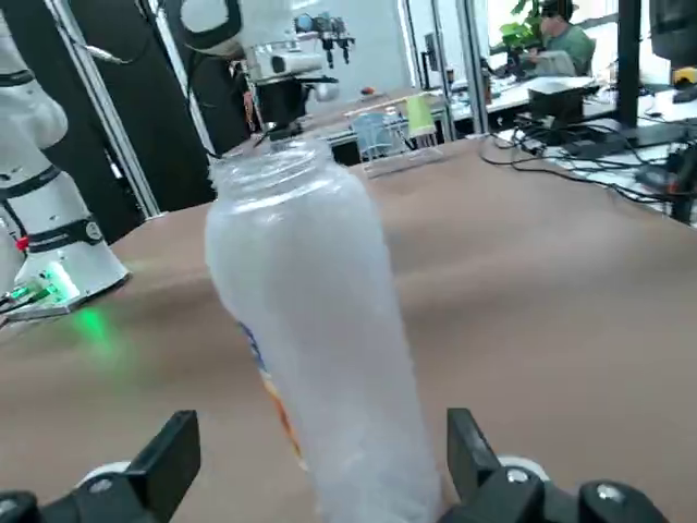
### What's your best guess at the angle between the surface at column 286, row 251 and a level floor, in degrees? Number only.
82

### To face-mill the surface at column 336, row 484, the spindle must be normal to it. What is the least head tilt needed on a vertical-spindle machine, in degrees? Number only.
87

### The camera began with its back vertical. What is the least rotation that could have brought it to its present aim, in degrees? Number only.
23

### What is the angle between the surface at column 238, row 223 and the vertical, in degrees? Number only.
24

